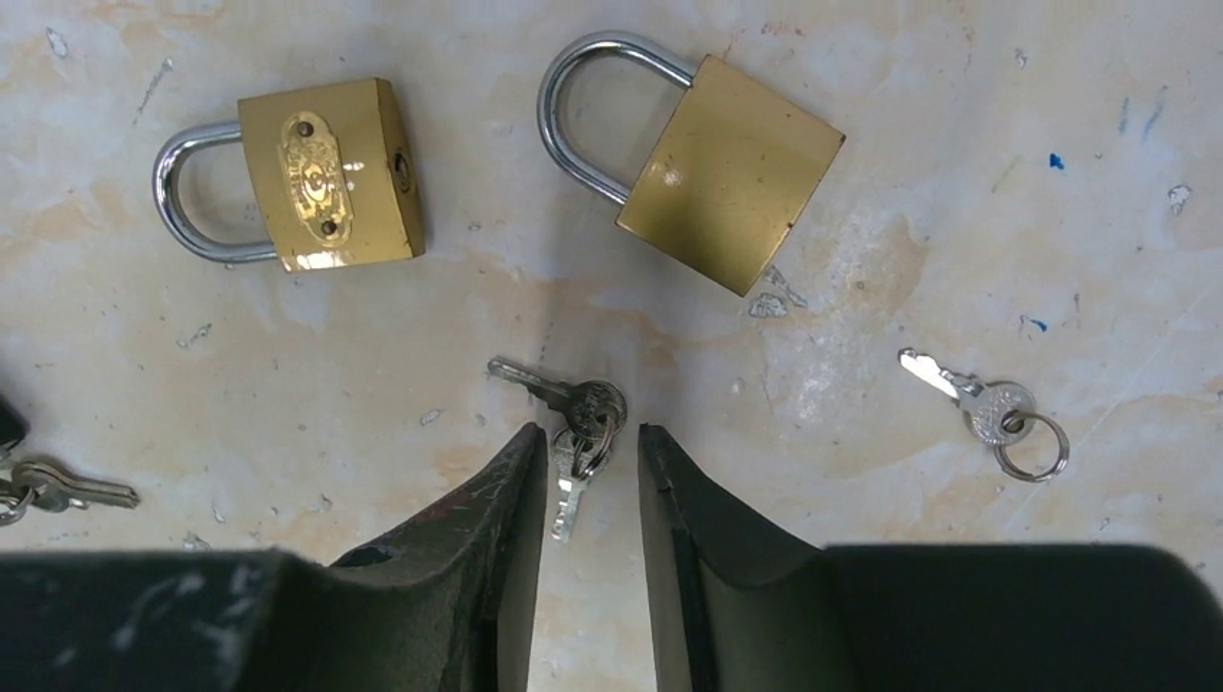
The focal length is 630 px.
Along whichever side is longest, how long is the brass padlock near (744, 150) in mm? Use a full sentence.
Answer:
Measured end to end, the brass padlock near (744, 150) is approximately 59 millimeters.
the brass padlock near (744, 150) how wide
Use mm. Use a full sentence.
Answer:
The real-world width of the brass padlock near (744, 150) is close to 36 millimeters.
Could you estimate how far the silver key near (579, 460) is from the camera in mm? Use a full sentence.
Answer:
The distance between the lens and the silver key near (579, 460) is 155 millimeters.
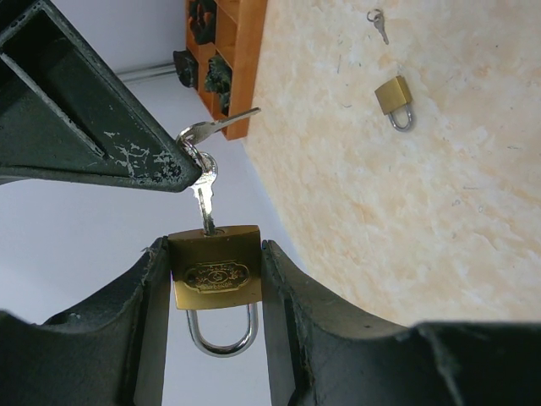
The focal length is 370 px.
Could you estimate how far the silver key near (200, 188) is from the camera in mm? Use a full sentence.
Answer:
The distance between the lens and the silver key near (200, 188) is 139 millimeters.
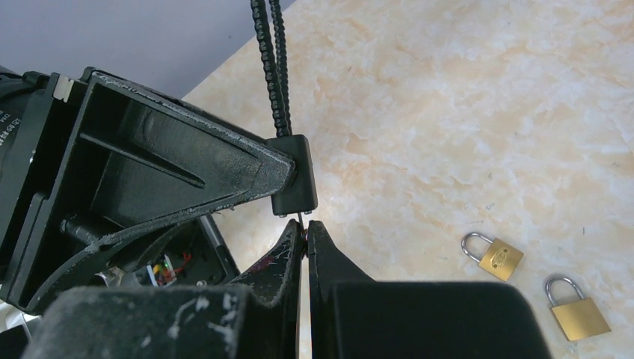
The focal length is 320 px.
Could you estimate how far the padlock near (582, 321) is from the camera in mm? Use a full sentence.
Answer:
The distance between the lens and the padlock near (582, 321) is 306 millimeters.
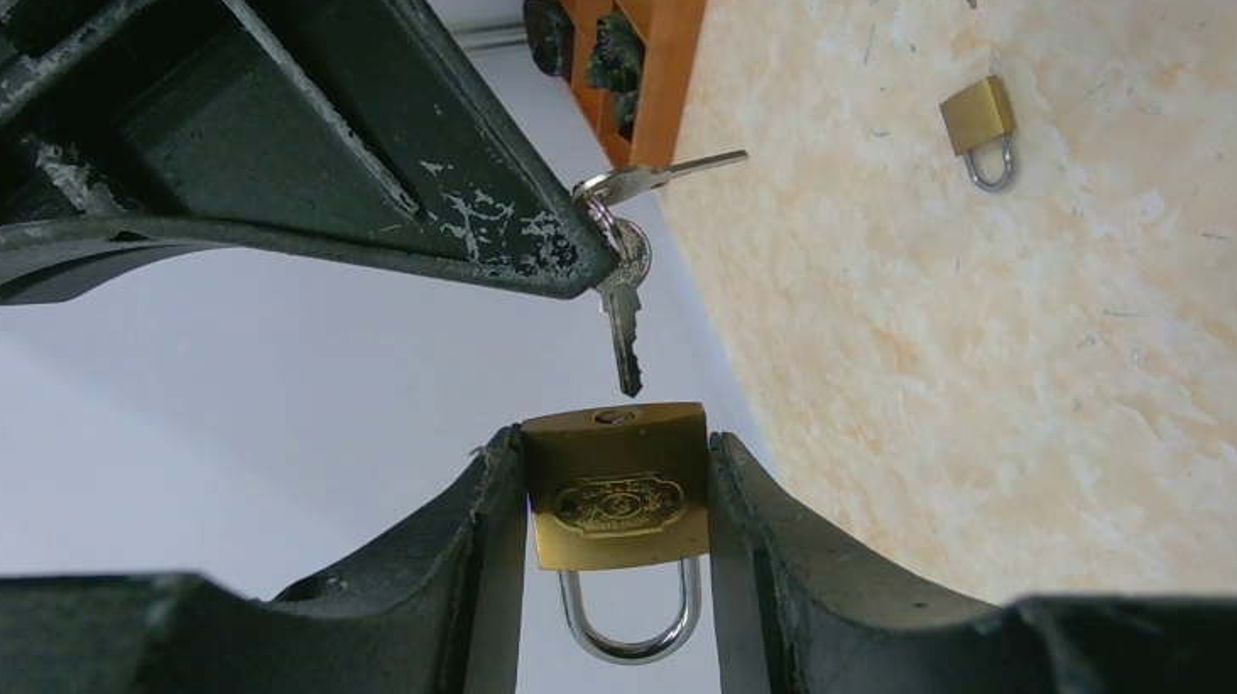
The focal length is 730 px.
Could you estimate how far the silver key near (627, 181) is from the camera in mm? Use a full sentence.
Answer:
The distance between the lens and the silver key near (627, 181) is 138 millimeters.
